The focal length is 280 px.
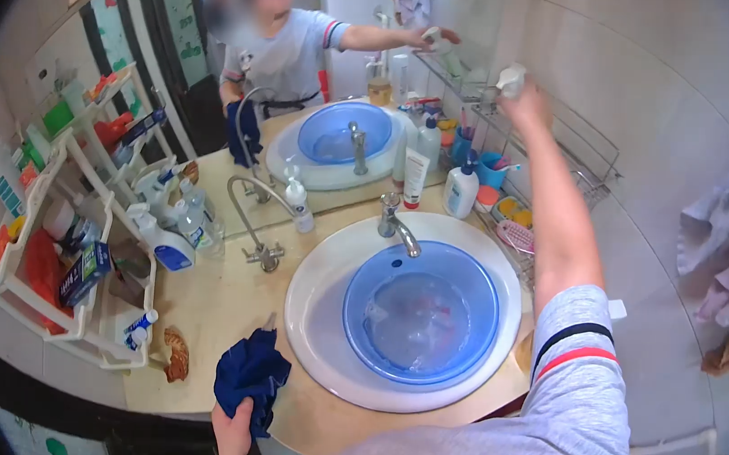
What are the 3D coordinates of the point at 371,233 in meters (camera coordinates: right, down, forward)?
(0.018, 0.015, 0.690)

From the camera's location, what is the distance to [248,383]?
0.347 meters

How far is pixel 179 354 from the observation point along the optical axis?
0.463 m

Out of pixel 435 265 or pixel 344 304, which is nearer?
pixel 344 304

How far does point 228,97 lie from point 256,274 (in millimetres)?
758

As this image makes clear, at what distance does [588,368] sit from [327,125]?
1045 mm

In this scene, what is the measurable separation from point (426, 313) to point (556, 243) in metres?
0.427

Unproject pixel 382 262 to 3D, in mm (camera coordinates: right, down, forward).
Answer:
(45, 85, 669)

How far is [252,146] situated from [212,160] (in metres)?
0.157

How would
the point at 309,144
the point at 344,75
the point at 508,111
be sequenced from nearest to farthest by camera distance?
the point at 508,111 → the point at 309,144 → the point at 344,75

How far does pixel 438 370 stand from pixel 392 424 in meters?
0.164

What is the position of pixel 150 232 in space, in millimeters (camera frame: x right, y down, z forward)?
(-491, 13, 499)

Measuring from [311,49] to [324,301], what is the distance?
2.796 ft

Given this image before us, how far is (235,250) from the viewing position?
0.679m

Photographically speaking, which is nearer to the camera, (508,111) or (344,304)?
(508,111)

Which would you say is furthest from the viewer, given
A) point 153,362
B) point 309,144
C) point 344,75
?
point 344,75

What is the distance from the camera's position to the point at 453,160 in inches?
30.62

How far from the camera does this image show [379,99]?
1.058m

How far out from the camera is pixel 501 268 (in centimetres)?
60.7

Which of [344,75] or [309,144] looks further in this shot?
[344,75]

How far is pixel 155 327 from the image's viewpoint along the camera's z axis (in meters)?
0.523

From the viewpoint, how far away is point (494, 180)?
680 millimetres

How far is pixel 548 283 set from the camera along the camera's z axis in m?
0.259
